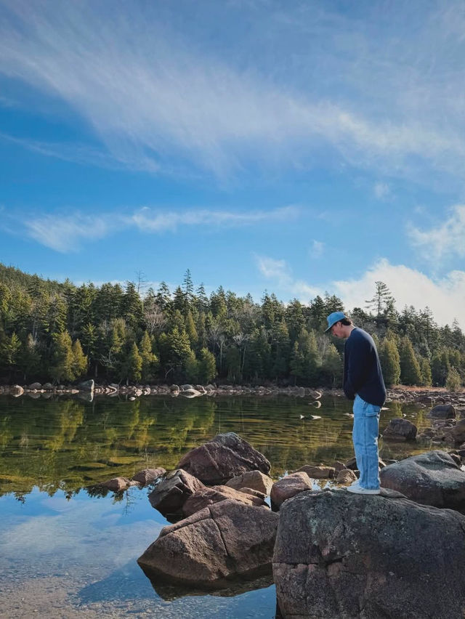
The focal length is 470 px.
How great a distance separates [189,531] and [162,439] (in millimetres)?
15343

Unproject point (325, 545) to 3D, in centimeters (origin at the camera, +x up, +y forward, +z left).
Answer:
(-322, 636, -127)

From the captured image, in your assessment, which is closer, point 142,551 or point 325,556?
point 325,556

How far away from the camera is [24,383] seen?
6750 centimetres

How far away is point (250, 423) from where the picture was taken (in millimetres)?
31359

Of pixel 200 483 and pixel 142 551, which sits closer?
pixel 142 551

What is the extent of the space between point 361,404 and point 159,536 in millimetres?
4500

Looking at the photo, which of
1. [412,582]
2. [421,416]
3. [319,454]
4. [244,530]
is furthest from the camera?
[421,416]

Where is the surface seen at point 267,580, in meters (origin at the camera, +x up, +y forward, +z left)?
(-4.57, 7.86, -0.58)

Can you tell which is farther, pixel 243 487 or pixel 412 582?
pixel 243 487

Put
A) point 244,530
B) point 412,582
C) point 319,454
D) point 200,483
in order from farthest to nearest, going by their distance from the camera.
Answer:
point 319,454 → point 200,483 → point 244,530 → point 412,582

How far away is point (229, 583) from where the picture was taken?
7723 millimetres

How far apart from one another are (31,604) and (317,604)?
4082mm

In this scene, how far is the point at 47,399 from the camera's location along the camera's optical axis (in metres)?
48.4

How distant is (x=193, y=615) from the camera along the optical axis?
6641 mm

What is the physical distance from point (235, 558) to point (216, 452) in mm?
6958

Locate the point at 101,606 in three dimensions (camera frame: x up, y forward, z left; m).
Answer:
(-4.31, 6.77, 1.90)

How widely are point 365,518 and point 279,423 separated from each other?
1004 inches

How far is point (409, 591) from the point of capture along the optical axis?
5.93 m

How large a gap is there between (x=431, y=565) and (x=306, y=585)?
166 centimetres

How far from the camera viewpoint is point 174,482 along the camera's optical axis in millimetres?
11883

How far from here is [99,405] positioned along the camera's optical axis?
144ft

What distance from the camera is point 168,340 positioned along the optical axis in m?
79.4
